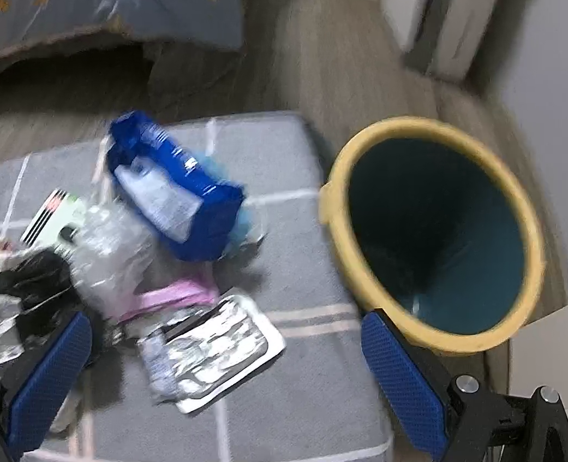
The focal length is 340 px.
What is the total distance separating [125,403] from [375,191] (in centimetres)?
38.0

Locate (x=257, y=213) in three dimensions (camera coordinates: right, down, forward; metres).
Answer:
(-0.026, -0.017, 0.324)

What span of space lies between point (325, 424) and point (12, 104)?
1.090 meters

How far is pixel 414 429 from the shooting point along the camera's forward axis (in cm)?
7.4

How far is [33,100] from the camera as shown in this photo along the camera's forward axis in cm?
71.0

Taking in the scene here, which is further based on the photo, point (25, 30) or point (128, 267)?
point (25, 30)

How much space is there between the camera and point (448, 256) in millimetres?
470

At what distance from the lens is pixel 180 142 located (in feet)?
1.184

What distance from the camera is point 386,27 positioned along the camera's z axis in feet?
3.231

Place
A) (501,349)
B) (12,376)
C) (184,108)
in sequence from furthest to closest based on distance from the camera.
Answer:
1. (184,108)
2. (501,349)
3. (12,376)

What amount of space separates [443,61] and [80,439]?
1.140 meters

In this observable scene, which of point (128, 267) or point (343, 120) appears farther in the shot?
point (343, 120)

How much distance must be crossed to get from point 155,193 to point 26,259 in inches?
5.35

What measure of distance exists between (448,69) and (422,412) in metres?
1.063

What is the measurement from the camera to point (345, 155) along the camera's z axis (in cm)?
32.4

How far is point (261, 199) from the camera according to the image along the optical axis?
332 millimetres

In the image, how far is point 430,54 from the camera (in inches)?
32.58

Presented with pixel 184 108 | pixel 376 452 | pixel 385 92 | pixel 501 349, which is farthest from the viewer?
pixel 385 92

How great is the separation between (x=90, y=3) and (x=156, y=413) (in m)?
0.723

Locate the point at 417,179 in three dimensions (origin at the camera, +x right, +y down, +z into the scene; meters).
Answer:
(0.178, -0.065, 0.417)

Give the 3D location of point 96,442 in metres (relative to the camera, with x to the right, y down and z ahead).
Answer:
(-0.147, 0.180, 0.207)

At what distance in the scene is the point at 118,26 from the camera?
505mm

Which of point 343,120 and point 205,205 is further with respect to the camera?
point 343,120
